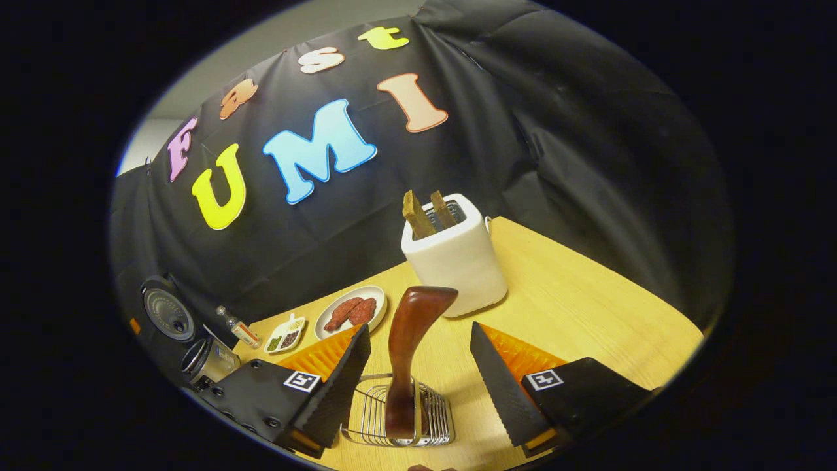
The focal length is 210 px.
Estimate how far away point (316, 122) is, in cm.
54.4
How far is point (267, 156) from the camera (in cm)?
53.1
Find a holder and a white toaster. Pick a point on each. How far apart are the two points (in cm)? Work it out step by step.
Holder: at (373, 394), depth ≈ 22.6 cm
White toaster: at (452, 257), depth ≈ 26.9 cm
Difference in the image plane ≈ 26.1 cm
Depth difference = 26.9 - 22.6 = 4.3 cm
Straight-line distance = √(difference in the image plane² + depth difference²) = √(26.1² + 4.3²) = 26.5 cm
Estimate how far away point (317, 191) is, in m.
0.607
